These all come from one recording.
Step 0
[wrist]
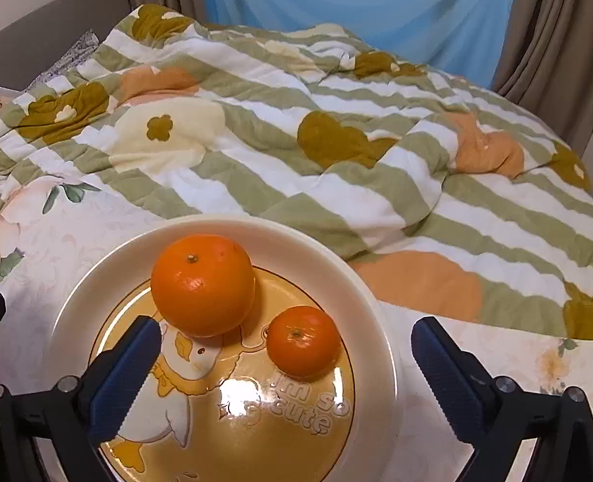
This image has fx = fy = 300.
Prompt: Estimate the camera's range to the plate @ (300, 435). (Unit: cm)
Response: 13.5 centimeters

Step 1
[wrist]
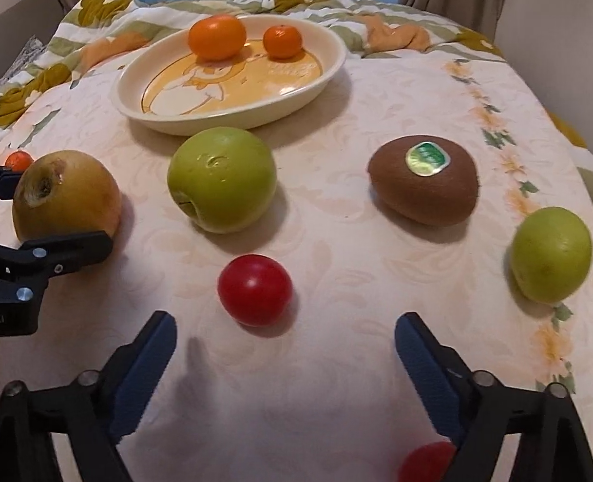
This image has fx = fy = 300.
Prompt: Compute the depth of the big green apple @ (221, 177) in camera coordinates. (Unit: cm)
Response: 12.4 centimeters

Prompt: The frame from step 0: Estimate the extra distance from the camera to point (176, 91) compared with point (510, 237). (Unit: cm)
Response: 21.1 centimeters

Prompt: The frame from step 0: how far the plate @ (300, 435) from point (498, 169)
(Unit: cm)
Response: 66.2 centimeters

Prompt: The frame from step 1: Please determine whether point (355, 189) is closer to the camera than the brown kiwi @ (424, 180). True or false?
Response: False

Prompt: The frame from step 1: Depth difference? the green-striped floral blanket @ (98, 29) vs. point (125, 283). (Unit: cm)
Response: 52.8 centimeters

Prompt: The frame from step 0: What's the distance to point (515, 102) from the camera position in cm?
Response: 83.5 centimeters

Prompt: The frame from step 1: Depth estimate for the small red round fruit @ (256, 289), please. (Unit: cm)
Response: 12.0 centimeters

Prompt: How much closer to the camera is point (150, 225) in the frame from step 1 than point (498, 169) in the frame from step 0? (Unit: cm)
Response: 38.0 centimeters

